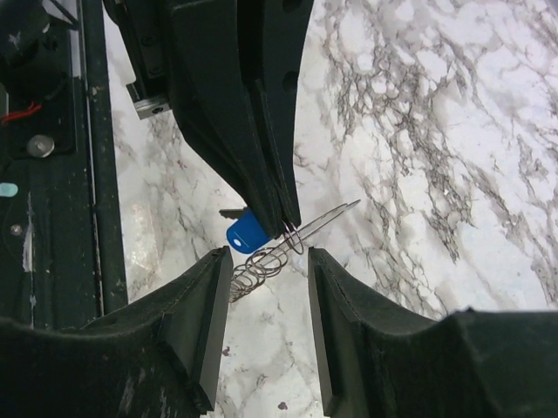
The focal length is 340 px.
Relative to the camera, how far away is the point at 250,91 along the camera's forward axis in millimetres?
140

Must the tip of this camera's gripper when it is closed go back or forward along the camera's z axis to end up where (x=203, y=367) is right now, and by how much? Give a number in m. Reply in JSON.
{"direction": "back", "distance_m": 0.053}

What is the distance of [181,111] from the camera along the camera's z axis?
0.536ft

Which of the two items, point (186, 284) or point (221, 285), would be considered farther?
point (221, 285)

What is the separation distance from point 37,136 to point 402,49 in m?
0.50

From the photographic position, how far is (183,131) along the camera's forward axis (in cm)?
18.1

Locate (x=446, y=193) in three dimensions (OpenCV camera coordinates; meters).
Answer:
(0.212, -0.023, 0.436)

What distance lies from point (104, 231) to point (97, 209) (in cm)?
2.8

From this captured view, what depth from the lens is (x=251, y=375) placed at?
351mm

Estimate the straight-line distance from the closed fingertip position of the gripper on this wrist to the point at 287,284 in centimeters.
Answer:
24.2

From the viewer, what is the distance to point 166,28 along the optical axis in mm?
108

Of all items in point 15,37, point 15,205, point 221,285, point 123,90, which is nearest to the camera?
point 221,285

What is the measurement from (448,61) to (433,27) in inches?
2.56

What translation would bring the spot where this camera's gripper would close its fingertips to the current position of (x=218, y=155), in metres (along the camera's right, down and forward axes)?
(-0.027, -0.048, 0.026)

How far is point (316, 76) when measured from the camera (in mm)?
472

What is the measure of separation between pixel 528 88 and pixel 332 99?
304 mm

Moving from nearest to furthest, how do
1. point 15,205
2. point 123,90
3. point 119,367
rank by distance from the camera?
point 119,367 → point 15,205 → point 123,90

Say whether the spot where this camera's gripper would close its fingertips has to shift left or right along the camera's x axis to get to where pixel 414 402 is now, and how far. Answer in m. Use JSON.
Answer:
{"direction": "right", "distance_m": 0.021}

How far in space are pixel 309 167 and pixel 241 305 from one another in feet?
0.60

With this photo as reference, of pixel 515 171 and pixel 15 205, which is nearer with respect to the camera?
pixel 15 205

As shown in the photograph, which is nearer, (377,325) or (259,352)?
(377,325)

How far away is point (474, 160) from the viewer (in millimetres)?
456

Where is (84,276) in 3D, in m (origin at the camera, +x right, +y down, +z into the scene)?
(-0.213, 0.070, 0.366)

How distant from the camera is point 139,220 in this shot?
0.39 m

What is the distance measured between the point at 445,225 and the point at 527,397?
435 millimetres

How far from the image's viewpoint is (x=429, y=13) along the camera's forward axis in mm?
529

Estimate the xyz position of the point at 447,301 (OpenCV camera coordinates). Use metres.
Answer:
(0.193, 0.105, 0.394)
